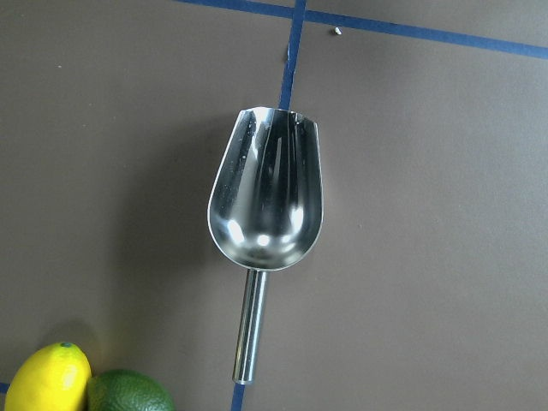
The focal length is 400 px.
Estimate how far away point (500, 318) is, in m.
0.38
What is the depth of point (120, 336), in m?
0.39
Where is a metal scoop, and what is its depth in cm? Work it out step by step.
Location: (265, 210)
Opposite edges: (217, 245), (312, 245)
Apparent span = 312 - 217 = 95 px
Actual span ≈ 8.2 cm
Depth = focal length · actual span / apparent span = 400 · 8.2 / 95 = 34.5 cm
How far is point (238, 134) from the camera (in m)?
0.35
